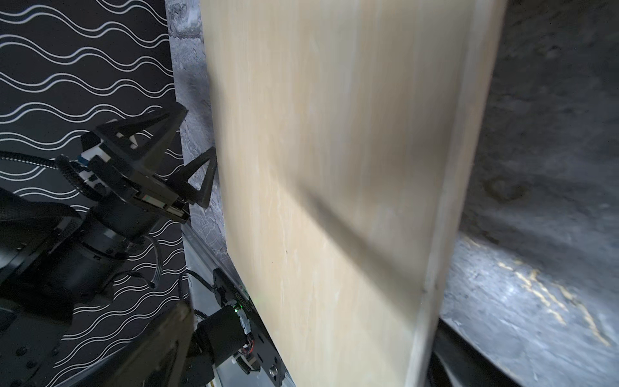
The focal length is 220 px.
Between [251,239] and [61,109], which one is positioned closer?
[251,239]

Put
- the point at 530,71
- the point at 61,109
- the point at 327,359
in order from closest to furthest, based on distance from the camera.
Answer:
the point at 530,71 → the point at 327,359 → the point at 61,109

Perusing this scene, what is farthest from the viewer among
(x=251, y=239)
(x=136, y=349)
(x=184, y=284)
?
(x=184, y=284)

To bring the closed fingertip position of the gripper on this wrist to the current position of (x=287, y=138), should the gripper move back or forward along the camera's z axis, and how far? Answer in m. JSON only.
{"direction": "forward", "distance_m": 0.033}

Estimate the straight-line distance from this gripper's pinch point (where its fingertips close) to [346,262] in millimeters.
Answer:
31

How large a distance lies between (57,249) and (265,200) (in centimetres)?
21.9

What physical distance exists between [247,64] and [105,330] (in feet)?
2.112

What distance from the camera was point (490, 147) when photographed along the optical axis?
0.103 m

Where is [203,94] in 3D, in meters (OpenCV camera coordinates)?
(-0.137, -0.127, 0.309)

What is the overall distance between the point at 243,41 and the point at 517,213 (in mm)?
191

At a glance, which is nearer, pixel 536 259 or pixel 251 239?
pixel 536 259

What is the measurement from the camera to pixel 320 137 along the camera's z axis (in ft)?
0.342

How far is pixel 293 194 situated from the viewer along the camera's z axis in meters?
0.135

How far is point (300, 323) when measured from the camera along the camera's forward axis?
6.23 inches

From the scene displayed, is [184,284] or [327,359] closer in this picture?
[327,359]

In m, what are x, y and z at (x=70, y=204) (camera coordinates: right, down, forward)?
(-0.409, 0.026, 0.387)

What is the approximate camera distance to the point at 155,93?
1.395 ft

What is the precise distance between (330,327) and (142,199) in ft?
0.687

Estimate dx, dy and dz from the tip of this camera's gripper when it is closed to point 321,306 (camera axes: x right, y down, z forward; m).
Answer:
(0.013, 0.015, 0.035)

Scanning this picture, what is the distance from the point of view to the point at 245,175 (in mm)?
205

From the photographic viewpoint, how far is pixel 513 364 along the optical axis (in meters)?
0.113

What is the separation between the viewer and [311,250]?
0.130m

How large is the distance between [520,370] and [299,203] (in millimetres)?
140

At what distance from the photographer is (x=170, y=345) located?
84mm

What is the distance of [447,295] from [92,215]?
0.311 metres

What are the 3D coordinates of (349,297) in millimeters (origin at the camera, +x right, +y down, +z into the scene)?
(25, 51, 110)

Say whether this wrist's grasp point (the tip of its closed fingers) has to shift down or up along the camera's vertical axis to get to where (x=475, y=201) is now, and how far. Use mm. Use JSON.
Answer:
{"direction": "up", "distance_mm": 45}
